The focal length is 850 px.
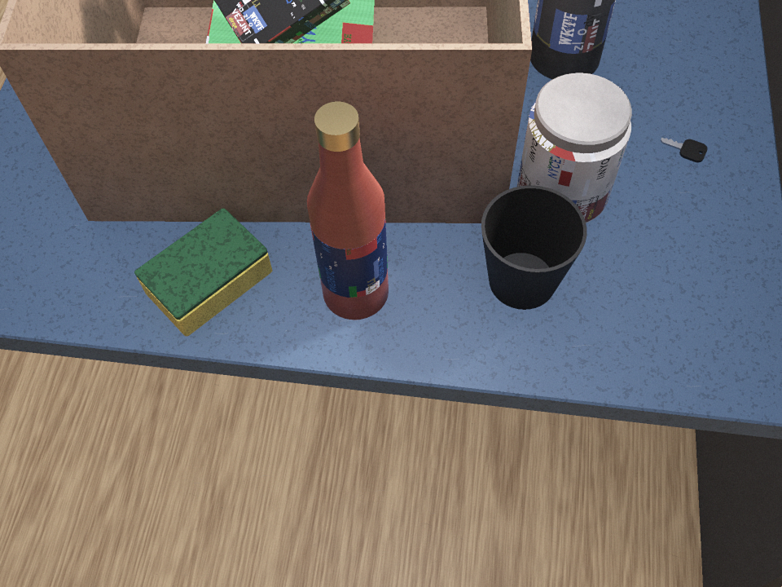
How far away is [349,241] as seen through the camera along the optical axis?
25.59 inches

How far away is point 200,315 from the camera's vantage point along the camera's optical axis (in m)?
0.743

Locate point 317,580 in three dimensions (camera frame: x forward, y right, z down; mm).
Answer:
(1369, -119, 462)

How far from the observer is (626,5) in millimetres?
954

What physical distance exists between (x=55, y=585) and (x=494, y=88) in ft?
3.747

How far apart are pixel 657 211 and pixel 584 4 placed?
0.687 feet

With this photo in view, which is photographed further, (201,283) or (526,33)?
(201,283)

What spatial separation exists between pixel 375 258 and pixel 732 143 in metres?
0.410

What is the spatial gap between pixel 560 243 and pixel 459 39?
304 mm

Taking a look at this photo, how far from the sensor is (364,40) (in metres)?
0.844

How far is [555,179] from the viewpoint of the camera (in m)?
0.745

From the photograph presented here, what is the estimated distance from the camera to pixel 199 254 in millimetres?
751

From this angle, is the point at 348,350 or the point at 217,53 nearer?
the point at 217,53

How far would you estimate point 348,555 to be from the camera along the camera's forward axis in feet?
4.551

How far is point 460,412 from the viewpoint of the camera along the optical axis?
1.509 meters

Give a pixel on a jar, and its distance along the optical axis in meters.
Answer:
[577, 139], 0.702 meters

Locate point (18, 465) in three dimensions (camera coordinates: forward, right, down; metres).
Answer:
(1.476, -0.649, 0.300)

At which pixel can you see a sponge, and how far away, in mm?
[204,271], 742 mm

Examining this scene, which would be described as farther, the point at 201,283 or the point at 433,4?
the point at 433,4
